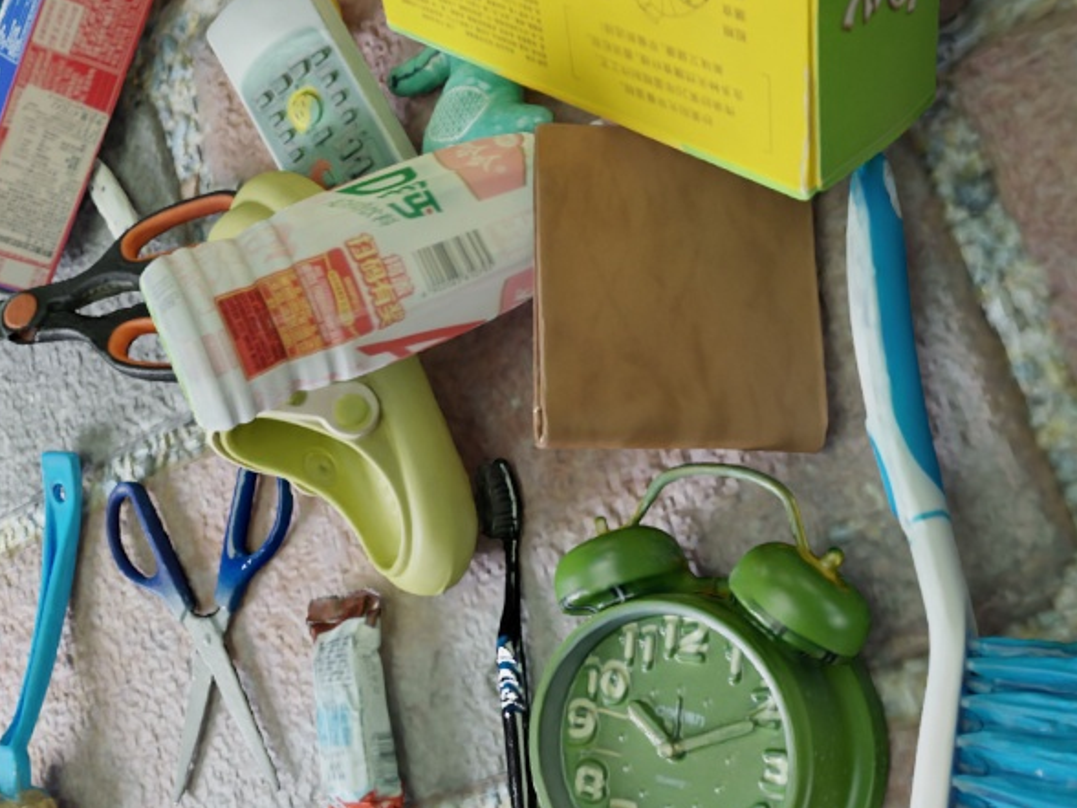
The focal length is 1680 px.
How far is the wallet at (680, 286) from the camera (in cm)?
58.3
